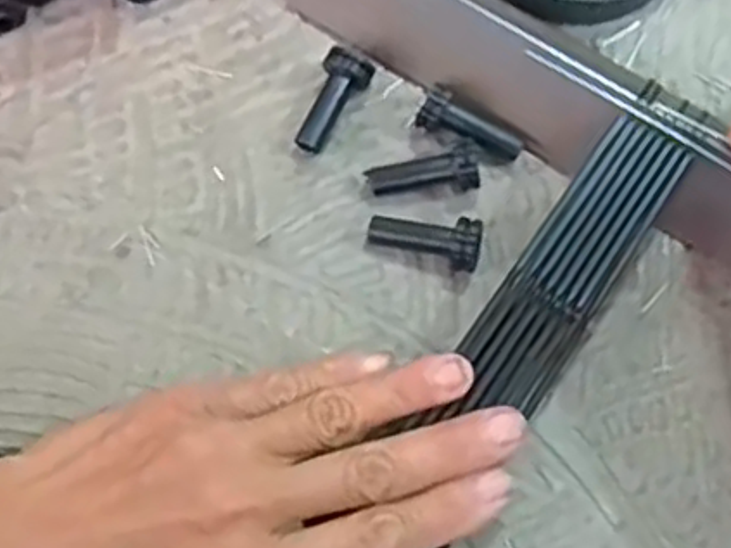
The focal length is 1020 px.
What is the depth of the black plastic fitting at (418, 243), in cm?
34.3
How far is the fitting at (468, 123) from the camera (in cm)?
36.0
